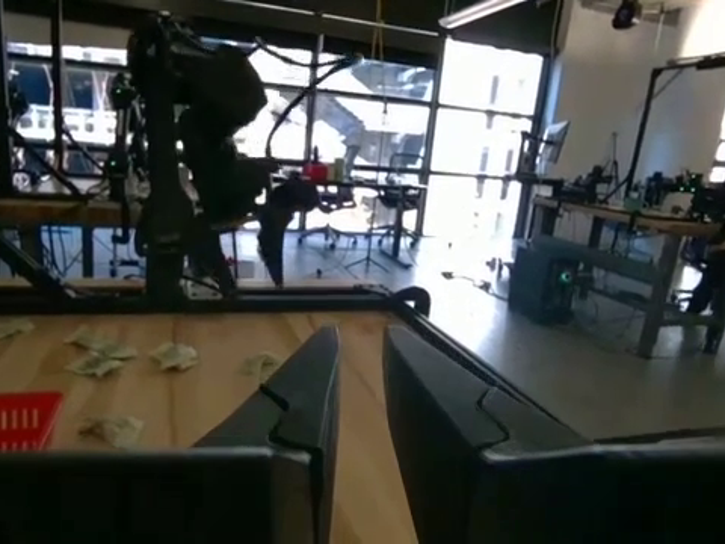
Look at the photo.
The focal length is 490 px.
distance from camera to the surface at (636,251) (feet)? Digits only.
11.3
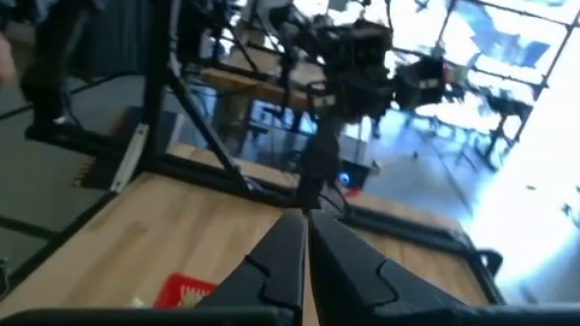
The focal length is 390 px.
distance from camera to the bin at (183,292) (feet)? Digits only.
1.7
